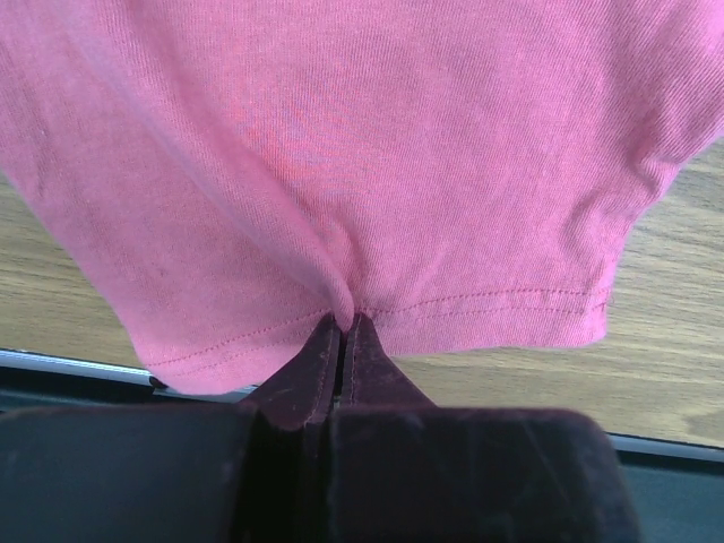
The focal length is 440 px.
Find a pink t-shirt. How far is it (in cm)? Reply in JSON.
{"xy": [252, 169], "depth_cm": 11.5}
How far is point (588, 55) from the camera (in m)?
0.11
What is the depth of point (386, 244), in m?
0.13
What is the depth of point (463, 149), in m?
0.12
